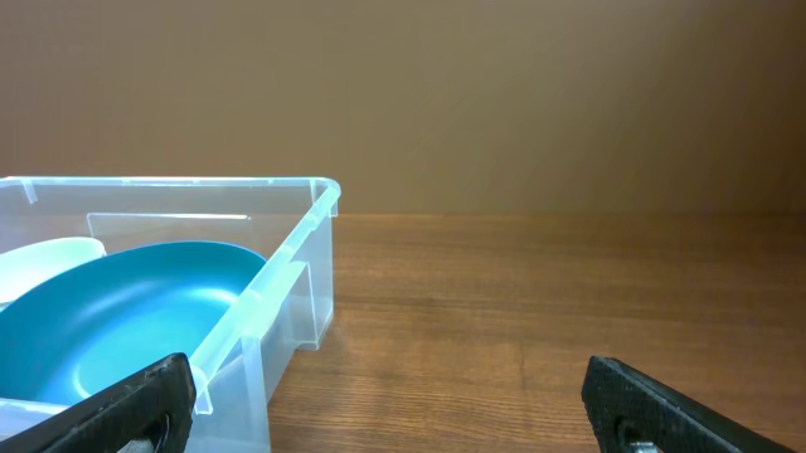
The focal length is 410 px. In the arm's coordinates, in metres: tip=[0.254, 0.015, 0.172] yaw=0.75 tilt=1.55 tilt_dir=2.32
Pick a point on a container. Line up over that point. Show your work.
Container: at (267, 214)
Going straight down, the gripper lands: below the picture
Error right in the picture ≈ -0.133 m
Error up in the picture ≈ 0.296 m
Picture right, in the arm's axes = (cos(yaw), sin(yaw)) = (cos(0.75), sin(0.75)) = (0.732, 0.682)
Picture up, in the arm's axes = (-sin(yaw), cos(yaw)) = (-0.682, 0.732)
Move = error right × picture right + error up × picture up = -0.133 × (0.732, 0.682) + 0.296 × (-0.682, 0.732) = (-0.299, 0.126) m
New position = tip + move = (0.254, 0.015) + (-0.299, 0.126) = (-0.045, 0.141) m
Distance to move = √((-0.299)² + 0.126²) = 0.324 m
Lined up already (within 0.02 m)? 0.324 ≥ 0.02, so no
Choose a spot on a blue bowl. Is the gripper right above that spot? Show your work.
Blue bowl: at (132, 307)
Going straight down, the gripper lands: below the picture
Error right in the picture ≈ -0.249 m
Error up in the picture ≈ 0.230 m
Picture right, in the arm's axes = (cos(yaw), sin(yaw)) = (cos(0.75), sin(0.75)) = (0.732, 0.682)
Picture up, in the arm's axes = (-sin(yaw), cos(yaw)) = (-0.682, 0.732)
Move = error right × picture right + error up × picture up = -0.249 × (0.732, 0.682) + 0.230 × (-0.682, 0.732) = (-0.339, -0.001) m
New position = tip + move = (0.254, 0.015) + (-0.339, -0.001) = (-0.085, 0.014) m
Distance to move = √((-0.339)² + (-0.001)²) = 0.339 m
Lined up (within 0.02 m)? 0.339 ≥ 0.02, so no
